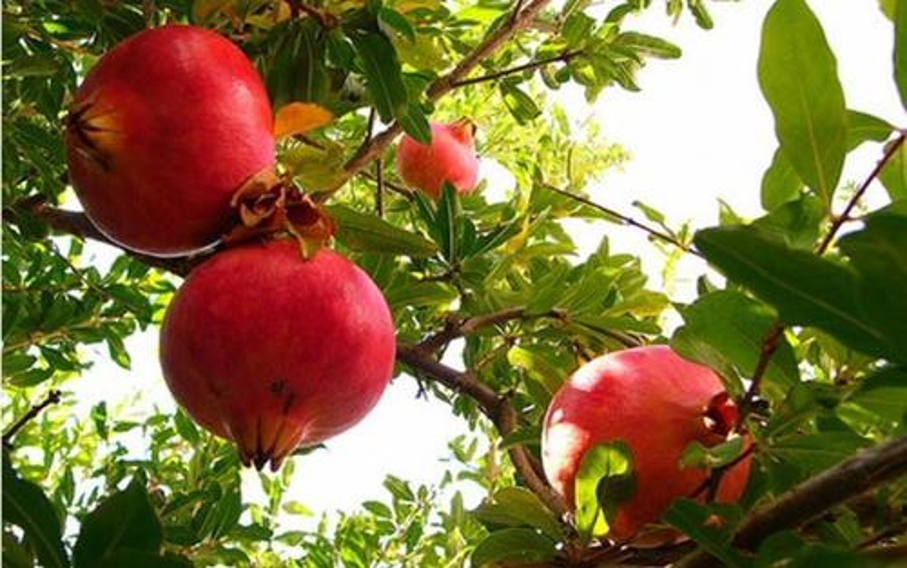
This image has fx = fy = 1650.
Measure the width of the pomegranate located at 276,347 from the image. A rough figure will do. 3 inches
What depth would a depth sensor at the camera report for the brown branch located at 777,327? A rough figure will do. 22 inches
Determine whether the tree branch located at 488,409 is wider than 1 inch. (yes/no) no
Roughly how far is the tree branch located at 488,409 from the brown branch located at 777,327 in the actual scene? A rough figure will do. 14 inches
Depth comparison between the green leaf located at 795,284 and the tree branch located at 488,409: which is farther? the tree branch
